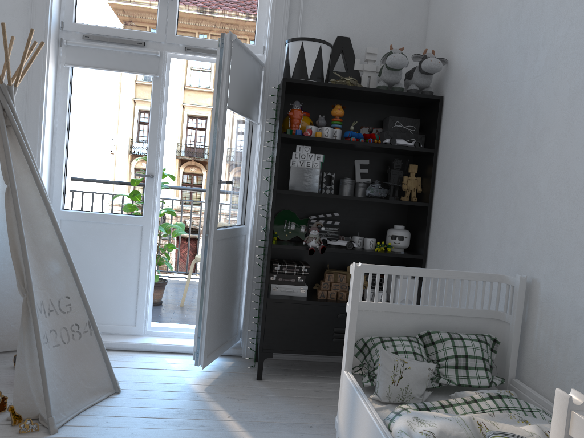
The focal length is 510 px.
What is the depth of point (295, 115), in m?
2.816
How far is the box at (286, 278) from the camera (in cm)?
299.8
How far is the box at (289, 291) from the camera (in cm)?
300.4
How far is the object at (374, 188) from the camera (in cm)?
298.5
